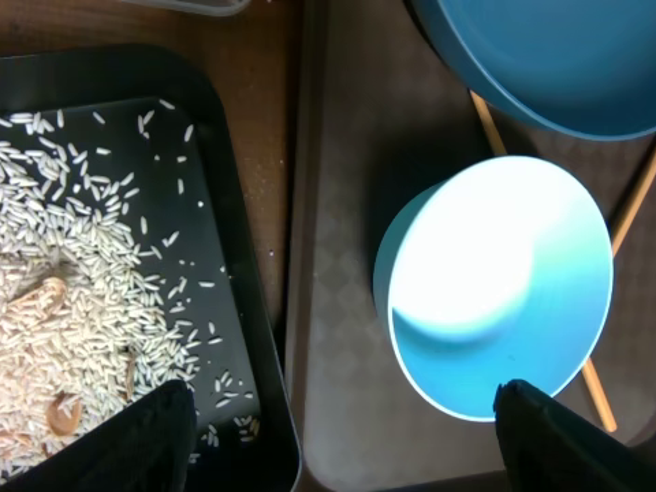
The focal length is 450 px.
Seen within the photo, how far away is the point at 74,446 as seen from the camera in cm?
6.9

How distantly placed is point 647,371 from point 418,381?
204mm

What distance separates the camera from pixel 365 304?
225 mm

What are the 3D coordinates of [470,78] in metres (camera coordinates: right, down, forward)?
(0.063, -0.073, 0.192)

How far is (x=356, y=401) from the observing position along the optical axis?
231mm

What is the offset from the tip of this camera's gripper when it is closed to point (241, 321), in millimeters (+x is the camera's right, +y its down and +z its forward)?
(-42, 1, 112)

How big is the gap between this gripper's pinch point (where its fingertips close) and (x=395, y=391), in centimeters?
15.2

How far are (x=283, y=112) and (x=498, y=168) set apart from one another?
0.099m

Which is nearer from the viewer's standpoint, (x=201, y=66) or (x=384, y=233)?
(x=201, y=66)

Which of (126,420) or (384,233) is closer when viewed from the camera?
(126,420)

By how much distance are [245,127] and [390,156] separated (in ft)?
0.232

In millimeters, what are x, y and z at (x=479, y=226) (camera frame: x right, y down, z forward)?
(78, -10, 227)

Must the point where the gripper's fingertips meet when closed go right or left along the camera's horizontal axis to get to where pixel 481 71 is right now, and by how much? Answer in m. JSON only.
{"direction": "right", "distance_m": 0.059}

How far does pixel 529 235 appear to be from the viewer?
229mm

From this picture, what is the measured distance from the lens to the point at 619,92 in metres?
0.227

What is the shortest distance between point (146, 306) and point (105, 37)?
0.363ft

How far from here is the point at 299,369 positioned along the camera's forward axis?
220mm

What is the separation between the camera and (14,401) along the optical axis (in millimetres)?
180

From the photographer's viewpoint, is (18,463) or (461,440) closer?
(18,463)

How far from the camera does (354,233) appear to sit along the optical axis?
0.218 metres

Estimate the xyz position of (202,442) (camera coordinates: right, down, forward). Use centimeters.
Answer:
(-5.8, 9.2, 20.9)

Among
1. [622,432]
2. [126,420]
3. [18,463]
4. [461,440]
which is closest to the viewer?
[126,420]

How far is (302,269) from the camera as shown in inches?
8.39

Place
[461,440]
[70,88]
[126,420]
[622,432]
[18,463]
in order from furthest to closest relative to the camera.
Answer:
[622,432]
[461,440]
[18,463]
[70,88]
[126,420]

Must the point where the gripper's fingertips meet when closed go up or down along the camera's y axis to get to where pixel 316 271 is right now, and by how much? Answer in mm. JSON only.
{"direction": "up", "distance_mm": 22}

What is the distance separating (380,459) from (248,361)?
96 mm

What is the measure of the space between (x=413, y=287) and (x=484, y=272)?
0.138 ft
